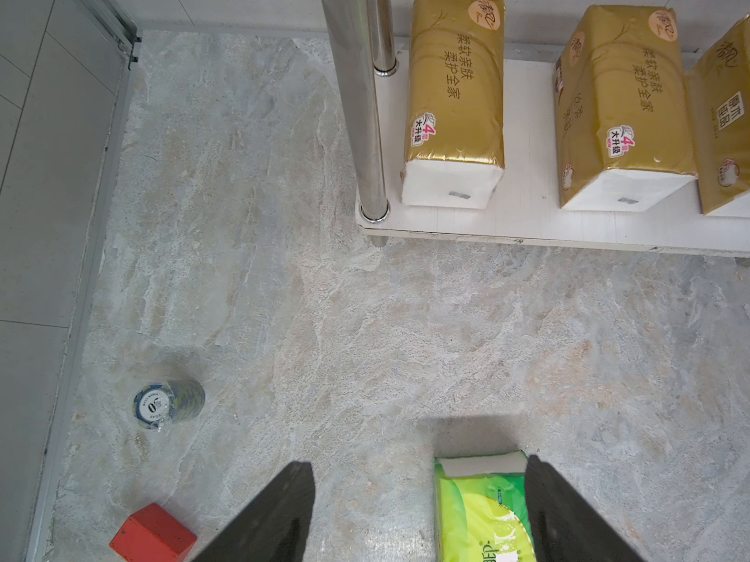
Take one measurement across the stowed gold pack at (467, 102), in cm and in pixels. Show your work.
True size ~ 7.5 cm
Edges: (409, 100), (502, 104)
Size in the image = sqrt((502 - 409)**2 + (104 - 100)**2) = 93 px
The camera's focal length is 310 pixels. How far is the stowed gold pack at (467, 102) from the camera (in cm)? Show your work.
Distance from the camera = focal length * true size / size in the image = 310 * 7.5 / 93 = 25.0 cm
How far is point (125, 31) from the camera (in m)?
0.41
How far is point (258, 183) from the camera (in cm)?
37.5
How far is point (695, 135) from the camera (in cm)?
32.6
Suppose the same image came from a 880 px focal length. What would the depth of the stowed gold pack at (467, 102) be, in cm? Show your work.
Distance from the camera = focal length * true size / size in the image = 880 * 7.5 / 93 = 71.0 cm
